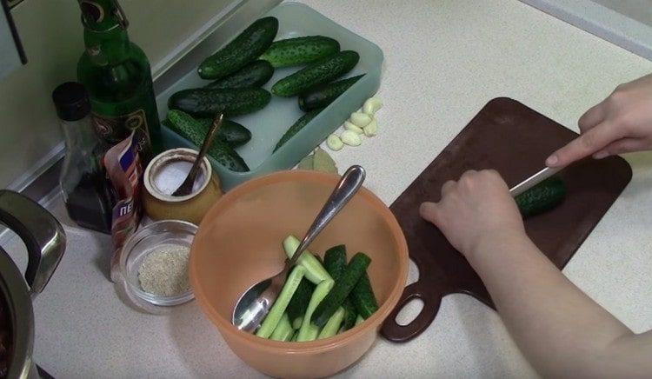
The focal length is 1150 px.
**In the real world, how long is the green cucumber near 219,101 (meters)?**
Best guess, 0.12 m.

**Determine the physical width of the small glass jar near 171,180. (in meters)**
Maybe 0.08 m.

